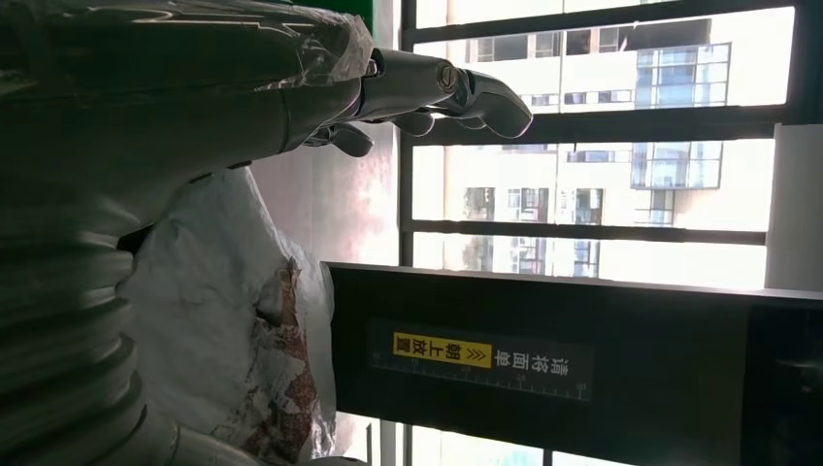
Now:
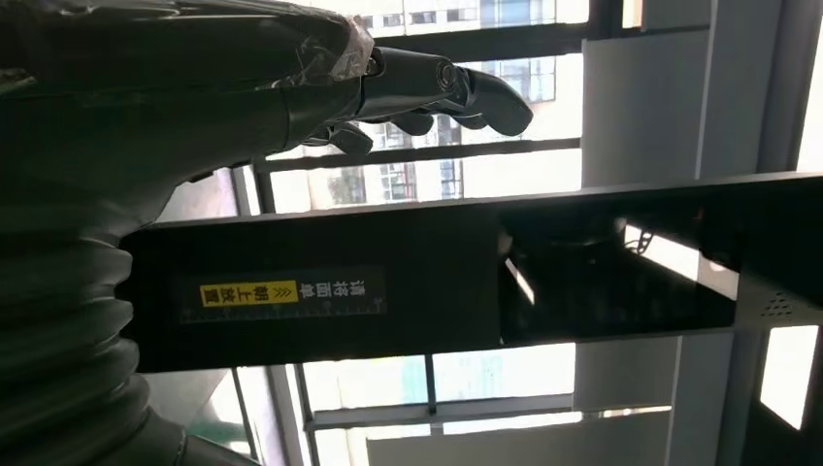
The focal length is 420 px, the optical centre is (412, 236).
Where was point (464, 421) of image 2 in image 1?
out of view
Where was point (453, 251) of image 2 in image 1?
[685, 344]
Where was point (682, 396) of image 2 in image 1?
out of view
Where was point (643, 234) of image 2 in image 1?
out of view
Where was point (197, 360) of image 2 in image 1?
[373, 409]
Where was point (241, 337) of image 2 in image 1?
[422, 394]
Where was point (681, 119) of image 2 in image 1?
out of view
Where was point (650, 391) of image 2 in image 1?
out of view
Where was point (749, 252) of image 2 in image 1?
out of view
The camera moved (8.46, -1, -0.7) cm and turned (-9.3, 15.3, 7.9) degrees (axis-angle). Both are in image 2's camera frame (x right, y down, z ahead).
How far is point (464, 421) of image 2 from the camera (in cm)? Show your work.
Same point in image 1: out of view, so can't triangulate
Depth ≈ 266.5 cm
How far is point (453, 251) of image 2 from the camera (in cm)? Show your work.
Same point in image 1: (685, 344)
Lens distortion: small
With the camera's turn undone = (685, 344) rotated by (9.3, -15.3, -7.9) degrees = (549, 239)
Shift in x = 549 − 453 = 96 px
Pixels from centre = 549 − 412 = 137 px
Depth = (focal length × move right − pixels from centre × move ahead) / shift = (420 × 8.46 − 137 × (-0.7)) / 96 = (3553.2 − (-95.9)) / 96 = 3649.1 / 96 = 38.0 cm
